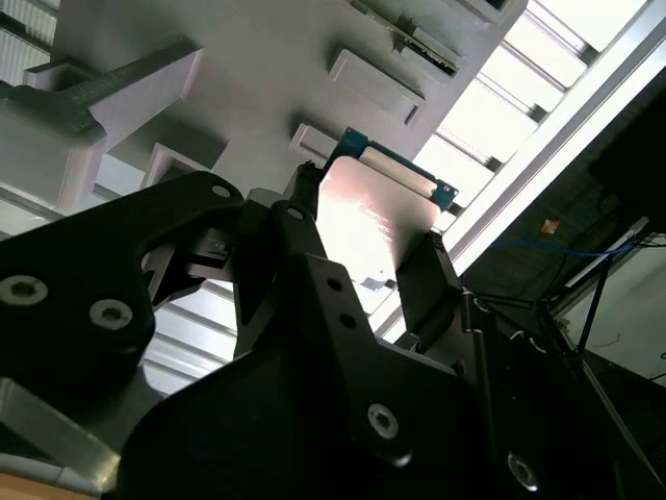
Question: Let me know the depth of the spot at (516, 264). Roughly is fine. Write numbers in words.
Answer: One hundred thirty-two centimetres

Question: Depth comparison between the spot at (240, 171) and the spot at (388, 245): which is farther?
Answer: The spot at (240, 171)

Question: What distance is the spot at (196, 188) from the camera at? Roughly is fine. Write numbers in words.
Answer: Eleven centimetres

Question: Estimate the distance between the camera and the spot at (616, 94). Roughly is fine. Write numbers in words.
Answer: Twenty-five centimetres

Question: Estimate the distance between the camera and the spot at (617, 477). Roughly is fine. Write numbers in words.
Answer: Eight centimetres

